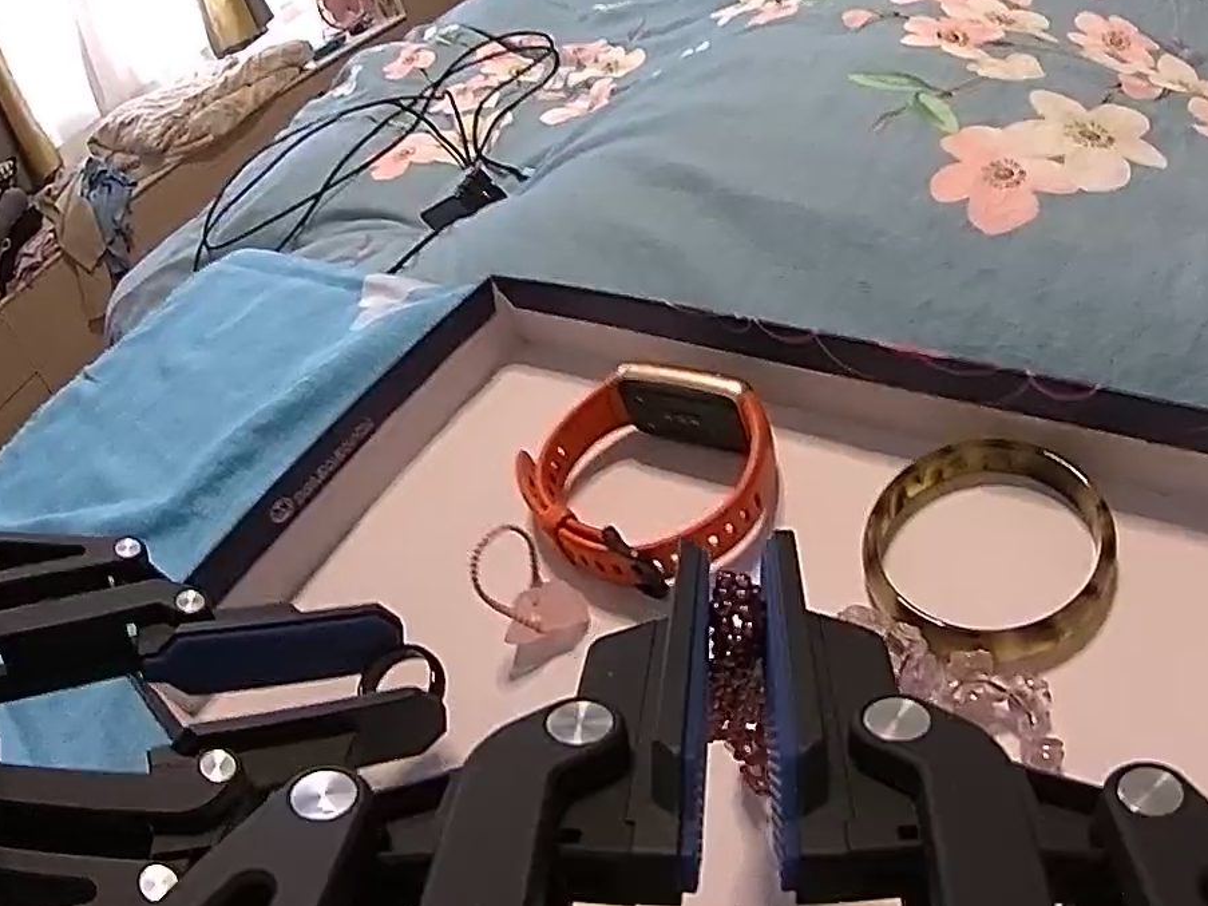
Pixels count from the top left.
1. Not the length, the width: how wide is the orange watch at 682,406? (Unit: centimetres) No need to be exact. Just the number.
7
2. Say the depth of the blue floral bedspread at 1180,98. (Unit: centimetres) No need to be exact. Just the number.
48
